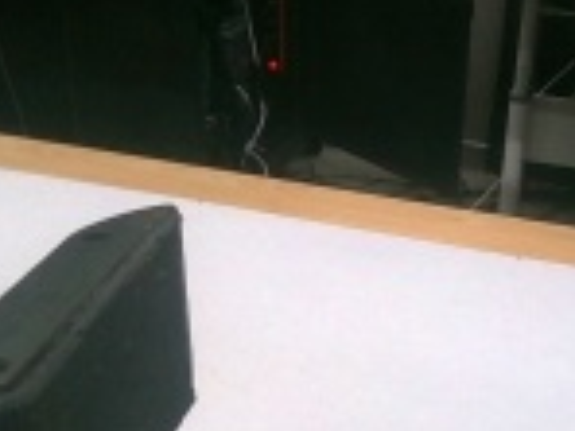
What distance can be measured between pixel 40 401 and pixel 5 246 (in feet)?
1.46

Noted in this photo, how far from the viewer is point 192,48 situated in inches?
70.06

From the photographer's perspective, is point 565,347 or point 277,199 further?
point 277,199

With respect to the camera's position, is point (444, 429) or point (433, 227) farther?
point (433, 227)

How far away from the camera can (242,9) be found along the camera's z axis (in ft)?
7.20

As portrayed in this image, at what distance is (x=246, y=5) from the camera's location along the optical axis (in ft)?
7.22

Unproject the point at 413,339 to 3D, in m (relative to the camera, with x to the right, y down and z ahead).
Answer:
(0.061, 0.059, 0.397)

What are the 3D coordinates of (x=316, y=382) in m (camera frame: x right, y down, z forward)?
(0.014, 0.072, 0.368)

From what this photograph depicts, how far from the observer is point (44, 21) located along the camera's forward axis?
5.494ft

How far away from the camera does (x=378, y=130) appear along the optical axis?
236.7 cm

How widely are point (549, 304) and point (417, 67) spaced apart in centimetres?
186.2

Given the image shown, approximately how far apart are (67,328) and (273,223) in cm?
44.9

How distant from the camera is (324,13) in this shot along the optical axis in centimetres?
234.7

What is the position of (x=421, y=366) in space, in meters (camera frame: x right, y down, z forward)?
(0.061, 0.068, 0.377)

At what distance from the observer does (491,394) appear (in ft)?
1.17

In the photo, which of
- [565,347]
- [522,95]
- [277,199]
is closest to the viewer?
[565,347]

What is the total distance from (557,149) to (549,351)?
1.51 meters

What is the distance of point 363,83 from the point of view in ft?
7.70

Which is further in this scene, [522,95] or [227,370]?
[522,95]

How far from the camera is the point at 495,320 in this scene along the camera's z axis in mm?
414

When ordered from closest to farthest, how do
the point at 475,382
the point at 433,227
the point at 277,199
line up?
the point at 475,382 → the point at 433,227 → the point at 277,199

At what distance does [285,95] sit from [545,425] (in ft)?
7.03
